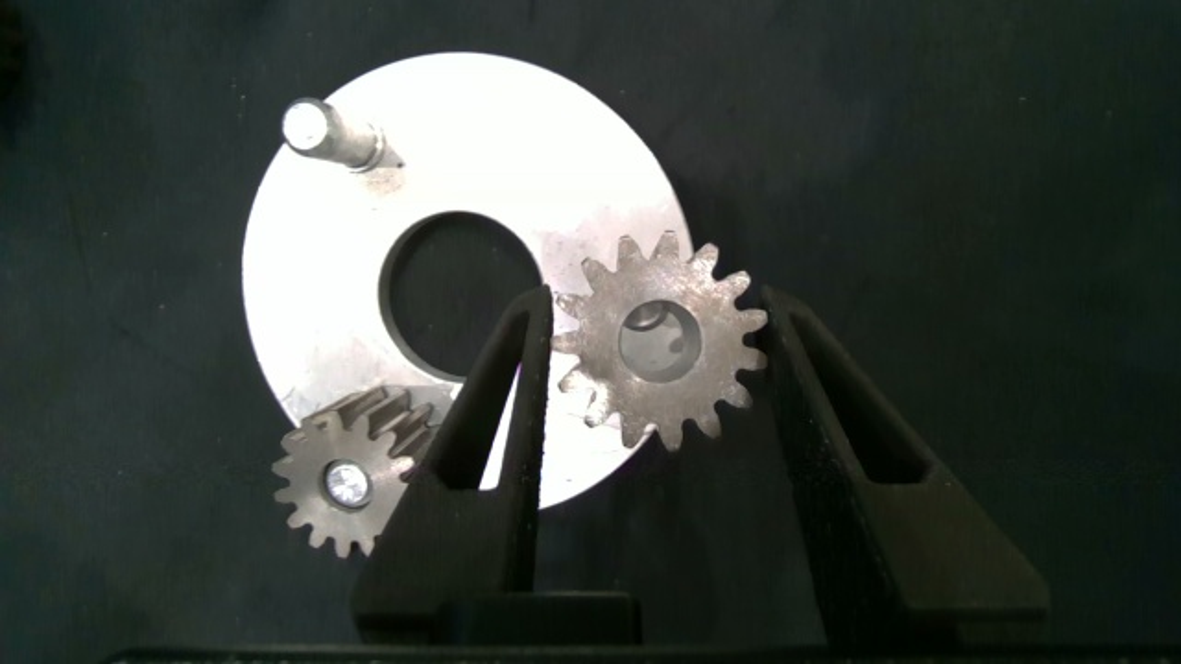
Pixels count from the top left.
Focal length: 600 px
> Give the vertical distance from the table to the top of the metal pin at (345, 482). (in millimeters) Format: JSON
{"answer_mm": 34}
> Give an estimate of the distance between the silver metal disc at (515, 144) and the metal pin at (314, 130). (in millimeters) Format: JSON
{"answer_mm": 51}
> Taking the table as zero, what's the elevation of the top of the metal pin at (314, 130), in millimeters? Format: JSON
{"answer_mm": 35}
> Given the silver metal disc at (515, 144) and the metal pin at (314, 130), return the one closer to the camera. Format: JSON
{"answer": "metal pin"}
